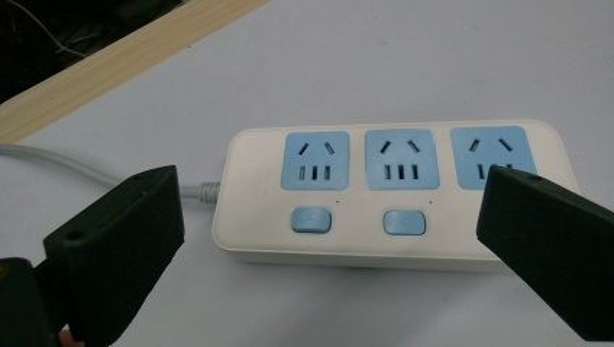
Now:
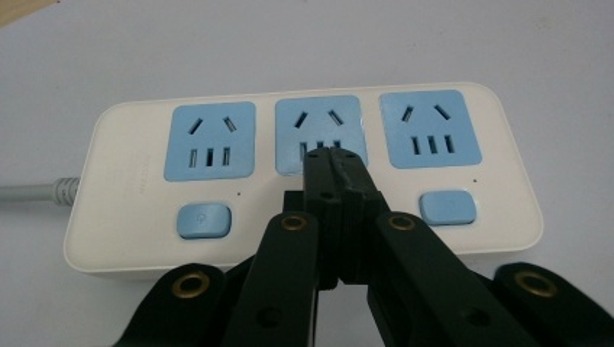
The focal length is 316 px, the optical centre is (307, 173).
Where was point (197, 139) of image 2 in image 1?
[305, 159]
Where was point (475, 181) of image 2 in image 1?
hidden
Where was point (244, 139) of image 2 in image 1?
[340, 160]
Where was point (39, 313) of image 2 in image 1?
[184, 278]
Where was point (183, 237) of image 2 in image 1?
[295, 231]
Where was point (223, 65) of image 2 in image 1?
[316, 98]
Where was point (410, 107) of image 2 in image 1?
[477, 140]
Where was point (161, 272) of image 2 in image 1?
[278, 255]
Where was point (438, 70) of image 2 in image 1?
[504, 105]
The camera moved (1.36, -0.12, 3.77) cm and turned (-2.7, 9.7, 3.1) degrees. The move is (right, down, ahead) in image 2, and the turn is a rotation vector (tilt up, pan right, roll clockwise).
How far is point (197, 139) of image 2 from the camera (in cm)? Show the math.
Match in image 1: (305, 159)
Lens distortion: small
Without the rotation = (305, 159) rotated by (2.7, -9.7, -3.1) degrees = (250, 145)
Disparity in x = 250 - 197 = 53 px
Pixels from centre = 250 - 307 = -57 px
Depth = (focal length × move right - pixels from centre × move ahead) / disparity = (316 × 1.36 - (-57) × 3.77) / 53 = (429.76 - (-214.89)) / 53 = 644.65 / 53 = 12.2 cm
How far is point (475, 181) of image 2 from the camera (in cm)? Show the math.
Match in image 1: hidden, so can't triangulate
Estimated depth ≈ 11.1 cm
